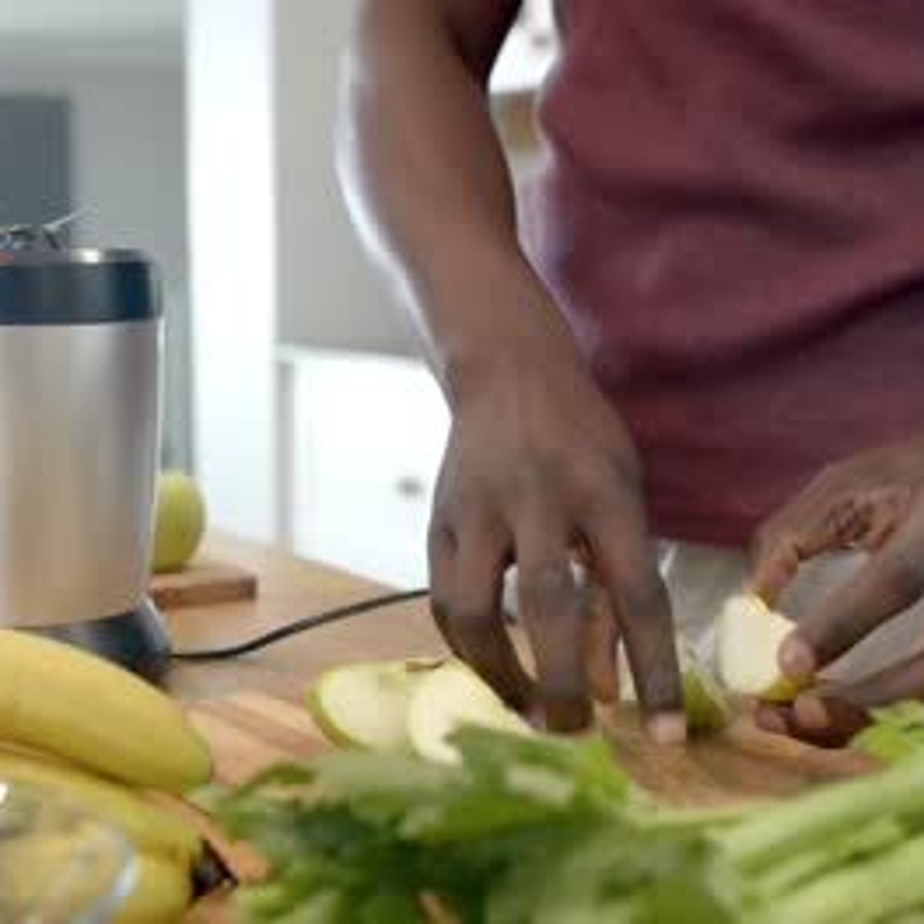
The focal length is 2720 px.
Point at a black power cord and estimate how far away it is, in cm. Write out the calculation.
Pixel: (299, 628)
Edges: (176, 659), (425, 589)
Size in pixels = √((425 − 176)² + (659 − 589)²) = 259 px
Real size ≈ 12.7 cm
Distance = focal length × real size / size in pixels = 2720 × 12.7 / 259 = 133.4 cm
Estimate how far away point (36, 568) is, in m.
1.16
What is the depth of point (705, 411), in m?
1.25
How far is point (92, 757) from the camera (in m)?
0.95
